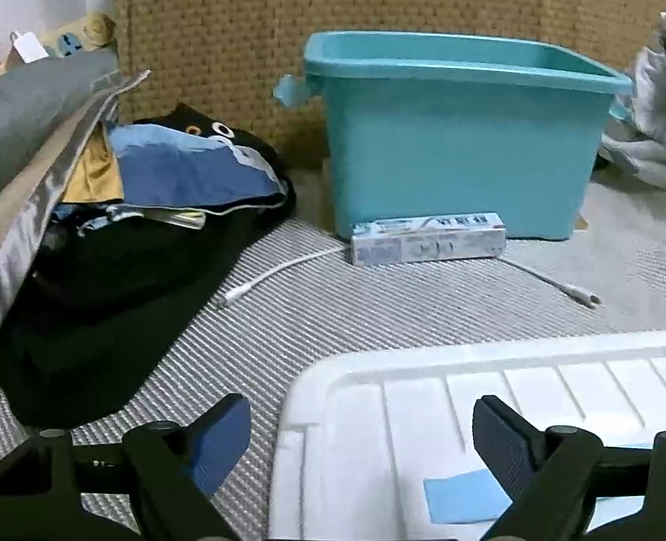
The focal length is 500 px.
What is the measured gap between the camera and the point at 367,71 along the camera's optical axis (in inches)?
12.63

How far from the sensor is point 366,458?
213 mm

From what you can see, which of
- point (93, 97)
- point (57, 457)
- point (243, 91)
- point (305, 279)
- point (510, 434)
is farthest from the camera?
point (243, 91)

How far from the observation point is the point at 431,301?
342 millimetres

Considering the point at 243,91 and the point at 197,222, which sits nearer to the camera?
the point at 197,222

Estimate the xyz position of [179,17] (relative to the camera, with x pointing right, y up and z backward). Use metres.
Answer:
(-0.186, 0.301, -0.530)

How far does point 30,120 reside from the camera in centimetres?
34.6

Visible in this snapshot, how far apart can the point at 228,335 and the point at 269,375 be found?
49 mm

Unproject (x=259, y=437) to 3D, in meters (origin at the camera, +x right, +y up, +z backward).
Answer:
(-0.038, -0.083, -0.243)

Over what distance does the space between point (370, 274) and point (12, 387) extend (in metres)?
0.261

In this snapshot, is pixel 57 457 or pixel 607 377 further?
pixel 607 377

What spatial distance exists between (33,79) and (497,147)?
16.40 inches

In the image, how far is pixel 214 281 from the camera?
360mm

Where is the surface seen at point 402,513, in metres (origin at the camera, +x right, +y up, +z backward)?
(0.028, -0.099, -0.188)

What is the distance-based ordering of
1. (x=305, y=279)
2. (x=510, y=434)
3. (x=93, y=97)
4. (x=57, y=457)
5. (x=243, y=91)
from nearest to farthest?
(x=57, y=457) → (x=510, y=434) → (x=305, y=279) → (x=93, y=97) → (x=243, y=91)

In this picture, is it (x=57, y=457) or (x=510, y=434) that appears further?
(x=510, y=434)

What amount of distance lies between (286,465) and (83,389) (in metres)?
0.124

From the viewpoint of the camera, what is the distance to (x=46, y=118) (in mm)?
371

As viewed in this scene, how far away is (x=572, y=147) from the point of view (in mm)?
367

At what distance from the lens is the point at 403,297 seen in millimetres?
350

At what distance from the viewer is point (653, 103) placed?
1.510ft

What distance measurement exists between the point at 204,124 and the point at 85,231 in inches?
8.40

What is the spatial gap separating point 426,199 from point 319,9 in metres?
0.300
